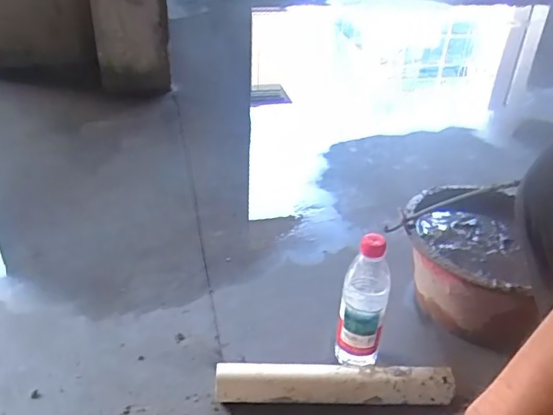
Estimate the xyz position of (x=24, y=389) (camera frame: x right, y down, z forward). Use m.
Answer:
(-0.355, 0.256, 0.736)

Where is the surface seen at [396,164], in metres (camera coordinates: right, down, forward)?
(0.309, -0.111, 1.343)

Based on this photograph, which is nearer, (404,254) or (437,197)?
(437,197)

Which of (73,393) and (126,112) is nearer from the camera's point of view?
(73,393)

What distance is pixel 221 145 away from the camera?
55.33 inches

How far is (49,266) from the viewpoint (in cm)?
95.9

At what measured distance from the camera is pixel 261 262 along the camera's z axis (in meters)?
0.99

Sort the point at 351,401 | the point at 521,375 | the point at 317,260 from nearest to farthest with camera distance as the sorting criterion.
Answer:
the point at 521,375 < the point at 351,401 < the point at 317,260

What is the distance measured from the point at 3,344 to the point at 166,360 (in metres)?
0.26

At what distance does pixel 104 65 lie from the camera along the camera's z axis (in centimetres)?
152.6

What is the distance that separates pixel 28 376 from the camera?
754mm

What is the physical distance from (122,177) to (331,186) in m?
0.50

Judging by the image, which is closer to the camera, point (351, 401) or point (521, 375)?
point (521, 375)

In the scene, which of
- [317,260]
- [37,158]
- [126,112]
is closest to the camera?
[317,260]

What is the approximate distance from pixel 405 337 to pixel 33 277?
0.65 metres

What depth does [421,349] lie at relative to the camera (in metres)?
0.82

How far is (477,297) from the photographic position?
0.78 metres

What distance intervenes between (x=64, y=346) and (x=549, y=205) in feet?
2.29

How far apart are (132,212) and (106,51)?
61.2cm

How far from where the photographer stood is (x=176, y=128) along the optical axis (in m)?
1.42

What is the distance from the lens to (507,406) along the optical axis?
372 mm

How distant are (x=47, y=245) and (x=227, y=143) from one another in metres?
0.58

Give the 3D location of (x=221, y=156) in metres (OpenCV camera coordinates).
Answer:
(-0.144, -0.132, 1.364)
